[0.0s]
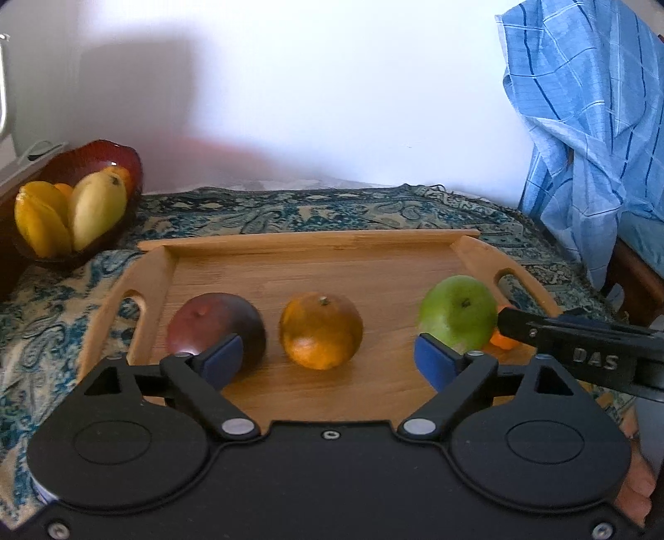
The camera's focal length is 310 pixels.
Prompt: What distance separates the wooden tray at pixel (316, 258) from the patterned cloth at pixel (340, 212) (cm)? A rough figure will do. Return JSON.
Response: {"value_cm": 14}

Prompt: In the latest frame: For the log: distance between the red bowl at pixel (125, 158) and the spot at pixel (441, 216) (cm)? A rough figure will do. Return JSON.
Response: {"value_cm": 48}

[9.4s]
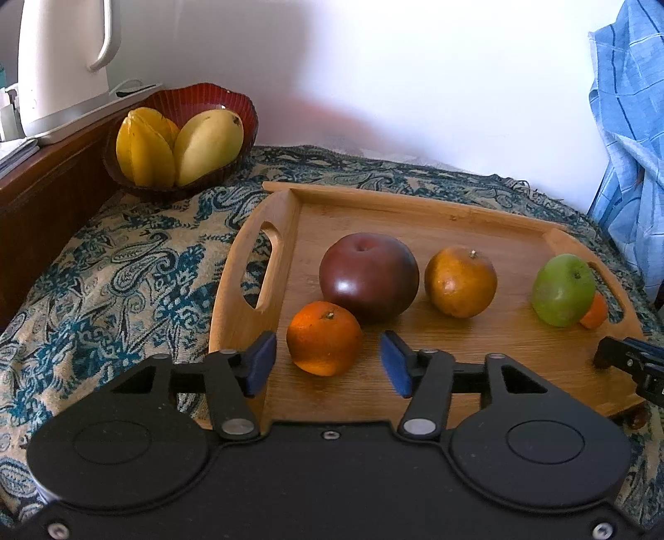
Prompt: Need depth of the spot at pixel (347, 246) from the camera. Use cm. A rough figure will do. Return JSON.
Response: {"value_cm": 20}

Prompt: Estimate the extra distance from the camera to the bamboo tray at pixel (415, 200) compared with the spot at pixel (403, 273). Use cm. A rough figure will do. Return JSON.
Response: {"value_cm": 13}

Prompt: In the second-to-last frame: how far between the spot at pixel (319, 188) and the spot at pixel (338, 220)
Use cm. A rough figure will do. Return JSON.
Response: {"value_cm": 17}

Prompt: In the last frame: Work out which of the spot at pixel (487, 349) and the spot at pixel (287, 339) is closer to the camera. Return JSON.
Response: {"value": "spot at pixel (287, 339)"}

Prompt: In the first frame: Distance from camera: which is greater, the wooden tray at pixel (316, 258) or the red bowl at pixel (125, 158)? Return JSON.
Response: {"value": "red bowl"}

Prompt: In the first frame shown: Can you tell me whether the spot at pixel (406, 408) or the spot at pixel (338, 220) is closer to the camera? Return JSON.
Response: {"value": "spot at pixel (406, 408)"}

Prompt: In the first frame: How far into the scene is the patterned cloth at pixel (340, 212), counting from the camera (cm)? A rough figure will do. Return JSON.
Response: {"value_cm": 43}

